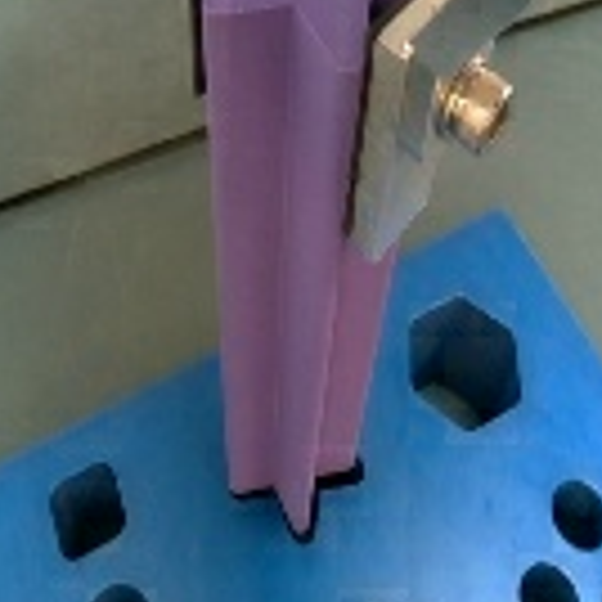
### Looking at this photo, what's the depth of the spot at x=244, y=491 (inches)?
8.9 inches

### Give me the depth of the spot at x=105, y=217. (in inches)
13.9 inches

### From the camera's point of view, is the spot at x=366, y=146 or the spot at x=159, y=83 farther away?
the spot at x=159, y=83

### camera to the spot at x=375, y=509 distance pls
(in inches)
9.3 inches

